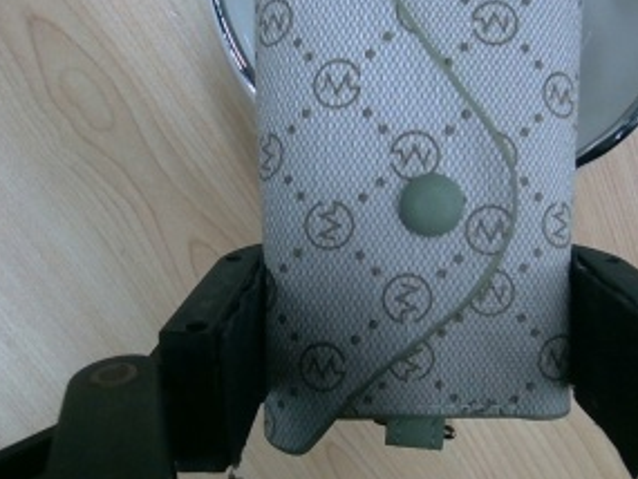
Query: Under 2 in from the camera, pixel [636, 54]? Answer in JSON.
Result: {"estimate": false}
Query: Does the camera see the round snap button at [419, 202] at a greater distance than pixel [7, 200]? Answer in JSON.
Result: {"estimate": false}
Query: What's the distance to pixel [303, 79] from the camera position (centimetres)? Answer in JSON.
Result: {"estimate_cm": 7.6}
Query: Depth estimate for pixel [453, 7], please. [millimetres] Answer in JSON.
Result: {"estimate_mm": 74}
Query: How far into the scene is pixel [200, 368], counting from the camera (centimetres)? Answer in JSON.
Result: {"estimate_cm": 6.5}
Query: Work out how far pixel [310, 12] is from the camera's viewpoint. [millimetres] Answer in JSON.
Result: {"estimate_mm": 76}
